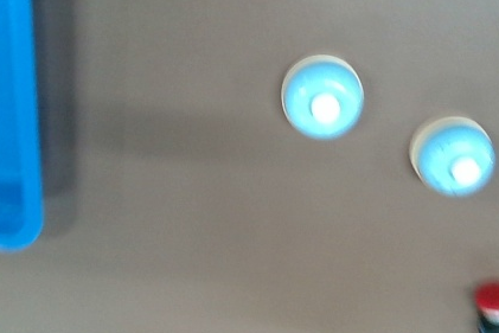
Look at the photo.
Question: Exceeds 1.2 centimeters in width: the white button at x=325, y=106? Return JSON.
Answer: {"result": true}

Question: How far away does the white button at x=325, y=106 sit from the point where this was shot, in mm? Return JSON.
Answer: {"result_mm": 330}

